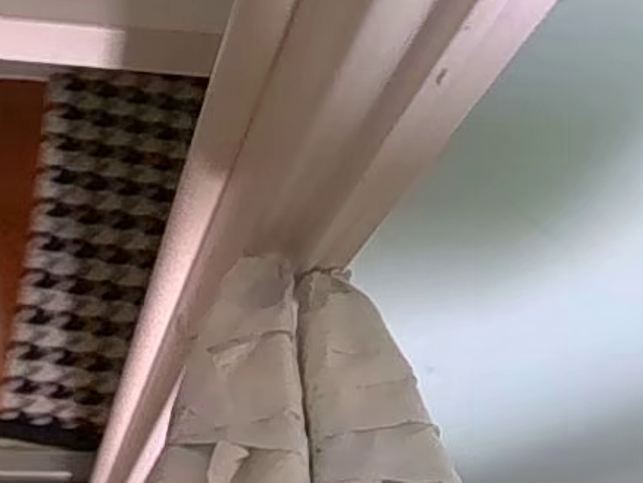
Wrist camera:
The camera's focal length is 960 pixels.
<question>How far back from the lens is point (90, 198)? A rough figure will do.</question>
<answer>58 cm</answer>
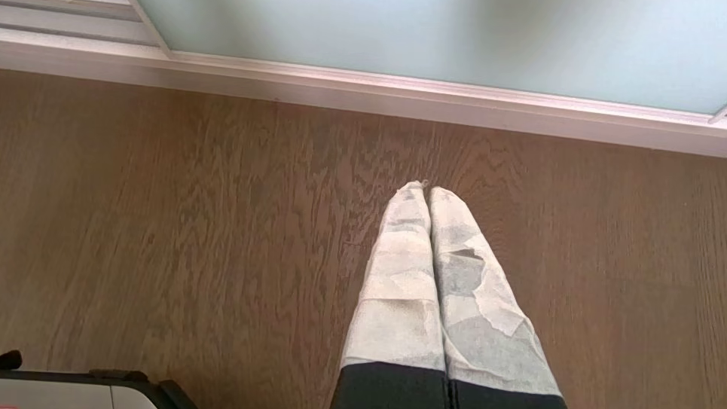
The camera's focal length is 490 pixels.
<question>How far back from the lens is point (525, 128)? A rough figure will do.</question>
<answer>77 cm</answer>
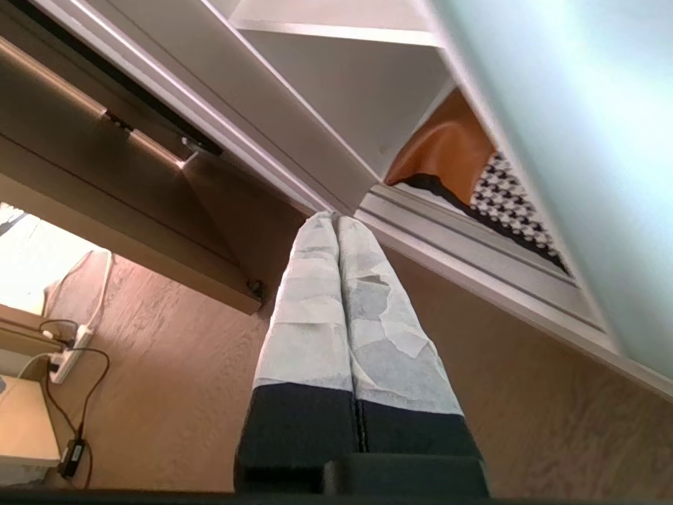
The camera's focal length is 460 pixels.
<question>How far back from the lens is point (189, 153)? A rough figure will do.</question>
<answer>167 cm</answer>
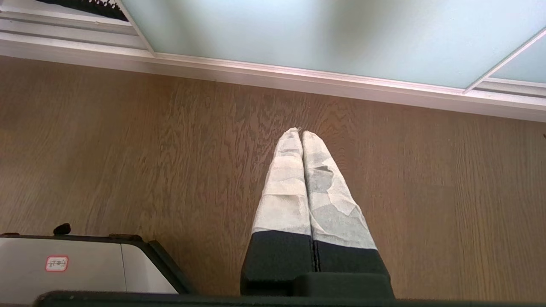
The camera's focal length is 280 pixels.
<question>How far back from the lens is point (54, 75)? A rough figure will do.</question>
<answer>81 cm</answer>
